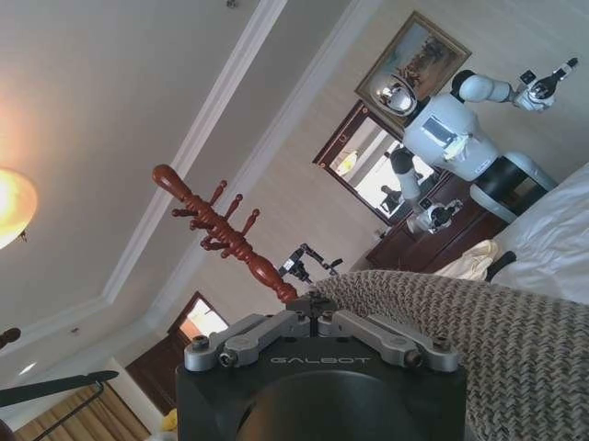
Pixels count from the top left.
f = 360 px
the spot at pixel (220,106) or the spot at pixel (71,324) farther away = The spot at pixel (71,324)
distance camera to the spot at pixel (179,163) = 10.2 feet
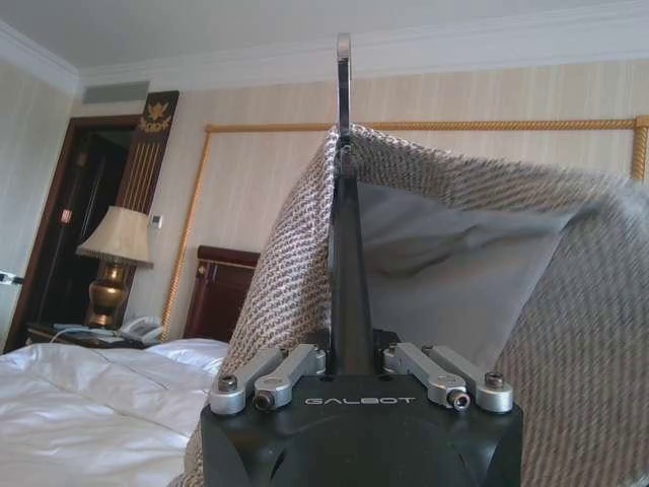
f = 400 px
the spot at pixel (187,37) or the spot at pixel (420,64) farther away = The spot at pixel (187,37)
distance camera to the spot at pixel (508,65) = 6.4 feet
